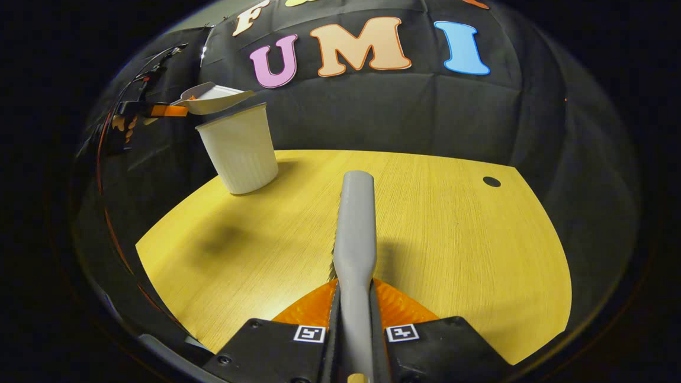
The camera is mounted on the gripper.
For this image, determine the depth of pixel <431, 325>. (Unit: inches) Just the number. 2.1
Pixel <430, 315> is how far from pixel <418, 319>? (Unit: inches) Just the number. 0.3
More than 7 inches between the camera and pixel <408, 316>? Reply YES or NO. NO.
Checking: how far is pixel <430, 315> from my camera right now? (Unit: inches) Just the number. 2.7
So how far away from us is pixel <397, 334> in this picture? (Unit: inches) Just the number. 2.1
